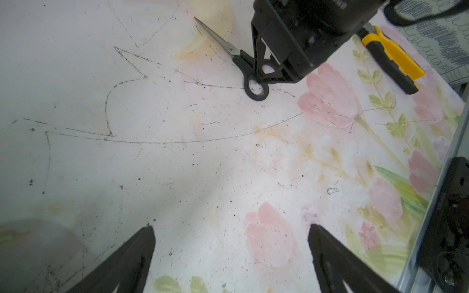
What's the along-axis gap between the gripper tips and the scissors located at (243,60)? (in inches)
7.0 in
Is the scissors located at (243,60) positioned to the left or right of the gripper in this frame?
Right
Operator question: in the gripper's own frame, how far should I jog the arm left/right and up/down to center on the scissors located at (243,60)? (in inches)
0.6 in right / 3.2 in up
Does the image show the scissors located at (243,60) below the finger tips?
No
